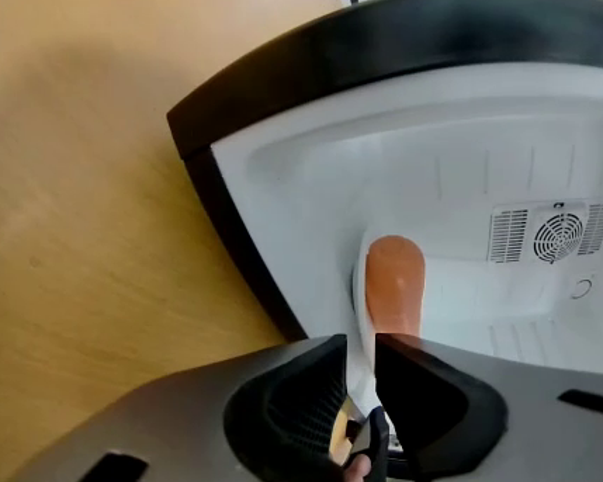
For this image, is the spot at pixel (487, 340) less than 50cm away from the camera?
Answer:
yes
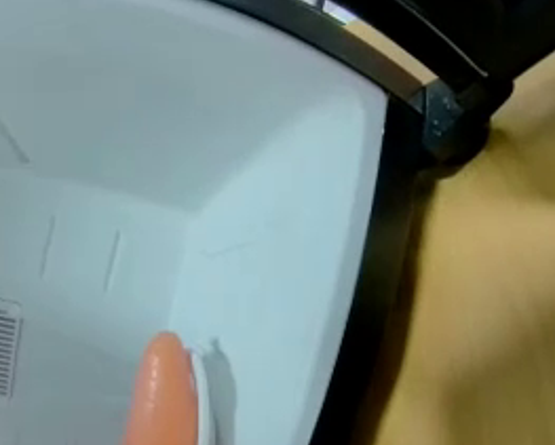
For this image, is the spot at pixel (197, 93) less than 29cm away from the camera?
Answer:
yes
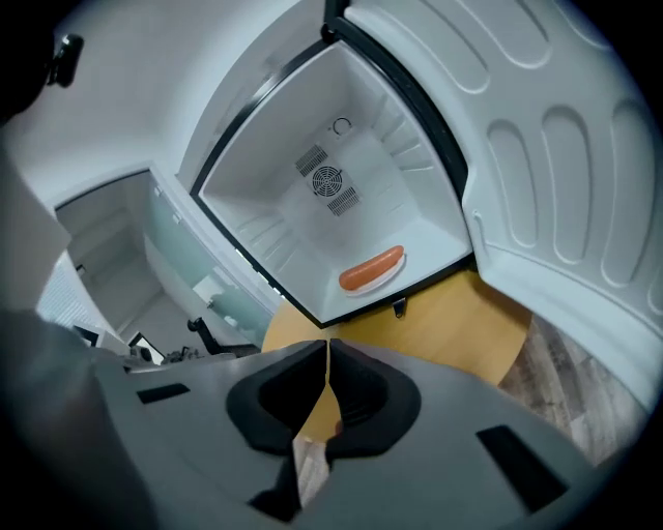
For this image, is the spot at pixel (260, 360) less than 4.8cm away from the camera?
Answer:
no
